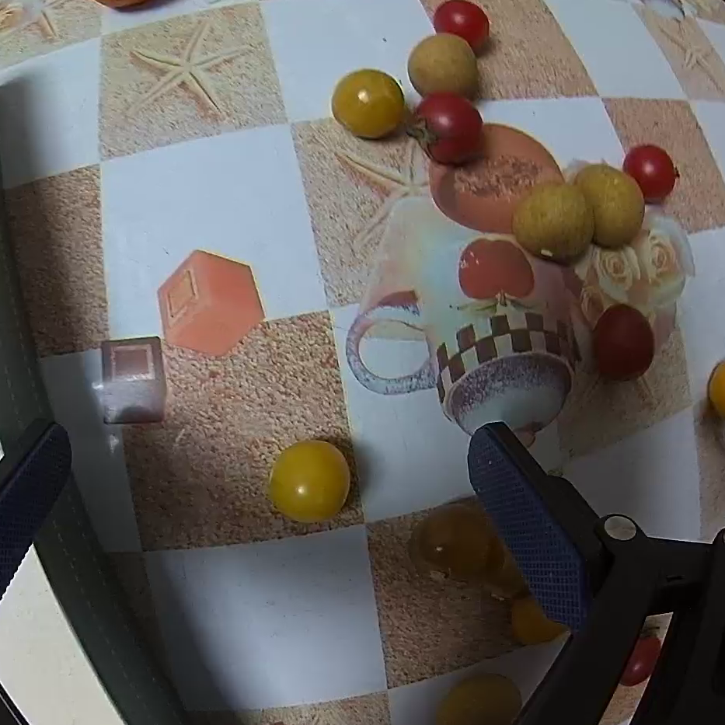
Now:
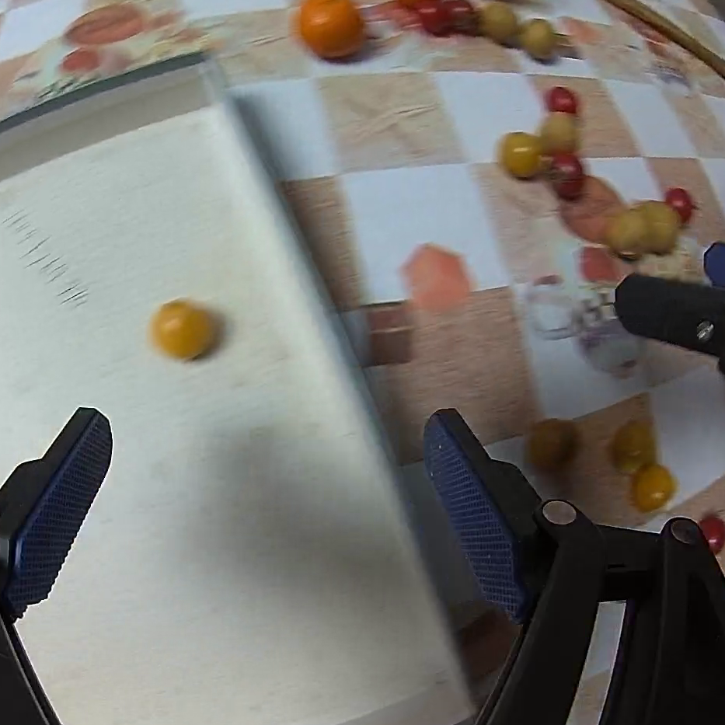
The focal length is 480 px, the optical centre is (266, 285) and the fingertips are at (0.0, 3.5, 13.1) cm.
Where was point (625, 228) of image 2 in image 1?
[545, 210]
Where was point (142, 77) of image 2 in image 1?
out of view
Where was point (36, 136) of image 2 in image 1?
out of view
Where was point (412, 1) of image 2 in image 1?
out of view
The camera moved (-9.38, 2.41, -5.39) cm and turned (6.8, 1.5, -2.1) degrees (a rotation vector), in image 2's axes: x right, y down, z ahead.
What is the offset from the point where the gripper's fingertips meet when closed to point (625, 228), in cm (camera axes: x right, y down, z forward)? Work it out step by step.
Match in image 1: (545, 210)
Lens distortion: too large to triangulate
Depth by eye ≈ 18.0 cm
Right of the camera ≈ 17.1 cm
Down from the camera ≈ -2.7 cm
Offset = (right, down, depth) - fingertips = (17.1, -2.7, 18.0) - (0.0, 3.5, 13.1) = (17.1, -6.2, 4.9) cm
If I closed now, would that point be between the fingertips? no
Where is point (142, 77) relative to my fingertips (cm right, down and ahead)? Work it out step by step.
Match in image 1: out of view, so can't triangulate
Depth by eye ≈ 19.9 cm
Right of the camera ≈ -5.6 cm
Down from the camera ≈ -9.5 cm
Offset = (right, down, depth) - fingertips = (-5.6, -9.5, 19.9) - (0.0, 3.5, 13.1) = (-5.6, -13.0, 6.8) cm
If I closed now, would that point be between the fingertips? no
